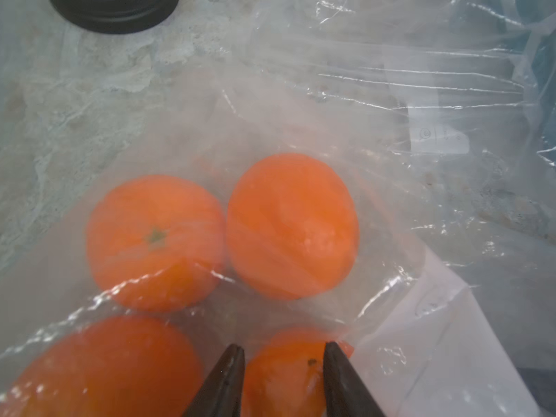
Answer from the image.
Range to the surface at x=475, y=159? 217 mm or so.
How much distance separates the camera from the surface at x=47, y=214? Roughly 164 mm from the viewpoint.
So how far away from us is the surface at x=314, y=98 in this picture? Maybe 217 mm.
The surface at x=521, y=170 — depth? About 219 mm.
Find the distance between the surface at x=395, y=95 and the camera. The surface at x=395, y=95 sits about 228 mm away.
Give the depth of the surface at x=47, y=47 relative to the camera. I'd estimate 207 mm.
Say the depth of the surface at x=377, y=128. It's about 214 mm away.
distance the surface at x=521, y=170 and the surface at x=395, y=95 Somewhere around 140 mm.
